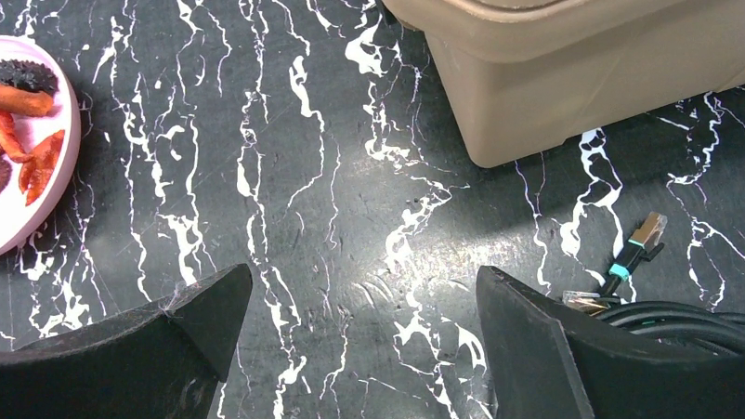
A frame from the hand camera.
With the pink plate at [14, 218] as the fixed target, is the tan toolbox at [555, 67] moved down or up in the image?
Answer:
down
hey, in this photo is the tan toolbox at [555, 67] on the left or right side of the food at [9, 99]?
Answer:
right
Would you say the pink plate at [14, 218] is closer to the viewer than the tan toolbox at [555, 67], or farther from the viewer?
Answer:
farther
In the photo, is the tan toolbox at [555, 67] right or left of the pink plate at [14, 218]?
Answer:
right
